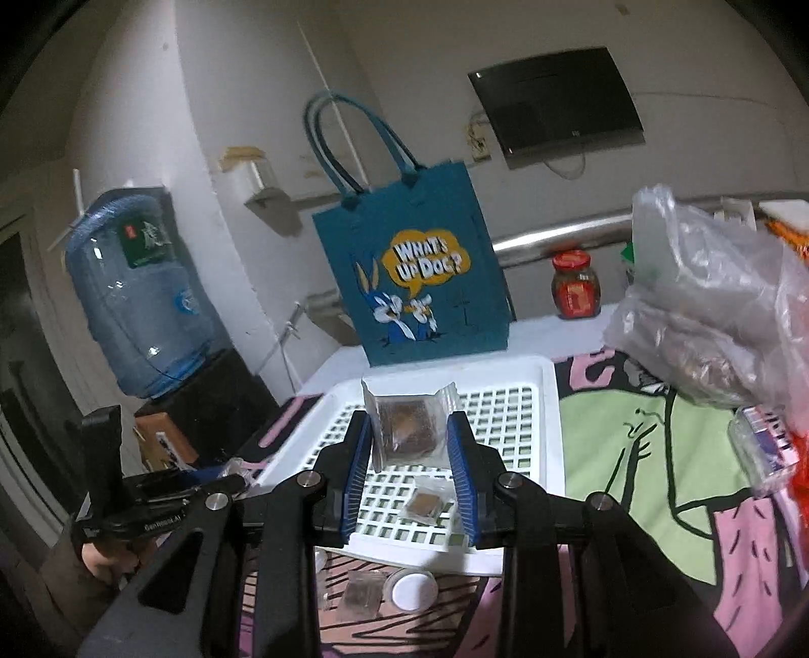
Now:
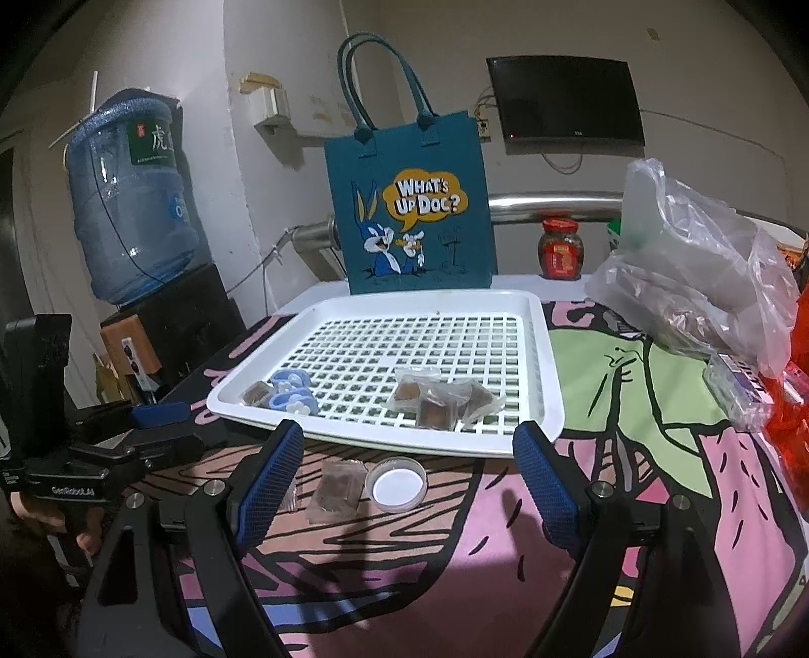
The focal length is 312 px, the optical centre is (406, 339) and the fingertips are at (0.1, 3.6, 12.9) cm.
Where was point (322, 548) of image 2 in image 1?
[351, 641]
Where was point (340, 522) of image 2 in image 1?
[365, 620]
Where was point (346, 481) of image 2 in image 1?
[366, 590]
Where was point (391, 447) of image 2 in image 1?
[403, 564]
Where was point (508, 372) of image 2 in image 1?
[521, 461]
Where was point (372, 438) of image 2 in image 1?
[384, 557]
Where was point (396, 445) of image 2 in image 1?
[405, 564]
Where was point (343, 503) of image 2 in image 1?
[364, 609]
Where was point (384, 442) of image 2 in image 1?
[397, 560]
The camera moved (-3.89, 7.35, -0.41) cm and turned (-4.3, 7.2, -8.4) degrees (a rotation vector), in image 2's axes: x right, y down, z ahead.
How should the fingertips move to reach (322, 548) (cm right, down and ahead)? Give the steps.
Match in image 1: (351, 641)
Lens distortion: too large to triangulate
Depth by eye ≈ 15.7 cm
Right of the camera ≈ -5.3 cm
Down from the camera ≈ 13.1 cm
From the fingertips = (right, down, depth) - fingertips = (-5.3, 13.1, 15.7) - (0.1, 3.6, 12.9) = (-5.4, 9.5, 2.8) cm
Would the fingertips close on that exact spot? no
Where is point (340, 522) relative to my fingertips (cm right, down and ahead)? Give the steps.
Match in image 1: (365, 620)
Lens distortion: too large to triangulate
Depth by eye ≈ 17.6 cm
Right of the camera ≈ -4.4 cm
Down from the camera ≈ 12.0 cm
From the fingertips = (right, down, depth) - fingertips = (-4.4, 12.0, 17.6) - (0.1, 3.6, 12.9) = (-4.5, 8.4, 4.7) cm
Would the fingertips close on that exact spot? no
